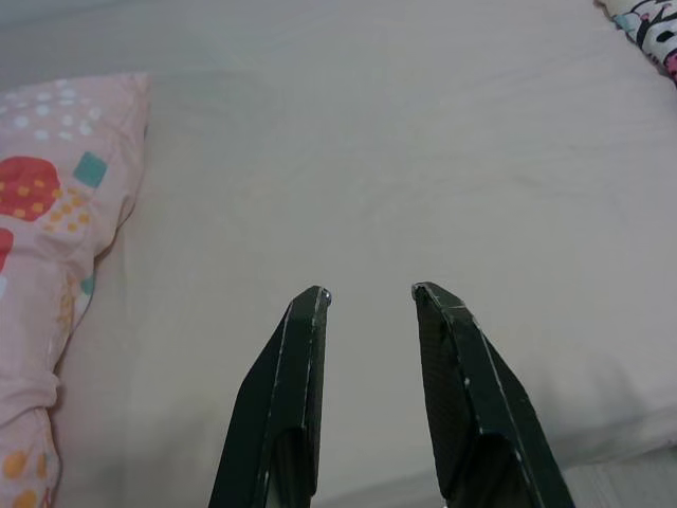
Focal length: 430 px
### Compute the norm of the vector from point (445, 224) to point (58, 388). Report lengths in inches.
It's about 15.9 in.

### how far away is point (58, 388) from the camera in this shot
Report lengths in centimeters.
39.0 cm from the camera.

